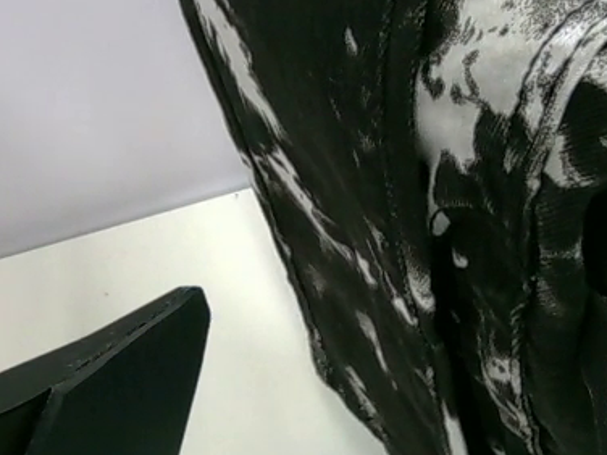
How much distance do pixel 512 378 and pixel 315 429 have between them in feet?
1.09

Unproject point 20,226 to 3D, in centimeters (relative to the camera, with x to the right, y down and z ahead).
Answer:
(-26.4, -0.1, 62.7)

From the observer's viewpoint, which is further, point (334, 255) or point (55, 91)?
point (55, 91)

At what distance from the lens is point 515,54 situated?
10.9 cm

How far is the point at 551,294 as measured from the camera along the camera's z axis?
11.8cm

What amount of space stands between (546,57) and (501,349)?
69mm

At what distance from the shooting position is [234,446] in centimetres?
45.5

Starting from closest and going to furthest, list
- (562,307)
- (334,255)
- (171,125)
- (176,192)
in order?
(562,307) < (334,255) < (171,125) < (176,192)

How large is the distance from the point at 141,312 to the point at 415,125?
7.0cm

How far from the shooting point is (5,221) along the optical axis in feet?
2.03

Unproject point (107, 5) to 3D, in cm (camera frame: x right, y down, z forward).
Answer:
(-15.2, -17.4, 51.0)

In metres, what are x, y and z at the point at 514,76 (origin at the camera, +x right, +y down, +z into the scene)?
(0.038, -0.027, 0.109)

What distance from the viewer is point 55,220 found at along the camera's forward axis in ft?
2.07

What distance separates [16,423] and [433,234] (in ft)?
0.32

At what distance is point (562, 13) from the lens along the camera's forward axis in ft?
0.34

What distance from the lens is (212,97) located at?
1.934 feet

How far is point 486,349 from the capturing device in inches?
5.85

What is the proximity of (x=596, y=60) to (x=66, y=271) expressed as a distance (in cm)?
56.9

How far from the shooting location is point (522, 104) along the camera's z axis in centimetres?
10.7

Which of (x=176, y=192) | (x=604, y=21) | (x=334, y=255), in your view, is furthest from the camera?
(x=176, y=192)

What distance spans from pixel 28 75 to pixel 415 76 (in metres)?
0.47

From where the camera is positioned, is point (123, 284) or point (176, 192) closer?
point (123, 284)

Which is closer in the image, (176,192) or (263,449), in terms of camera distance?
(263,449)
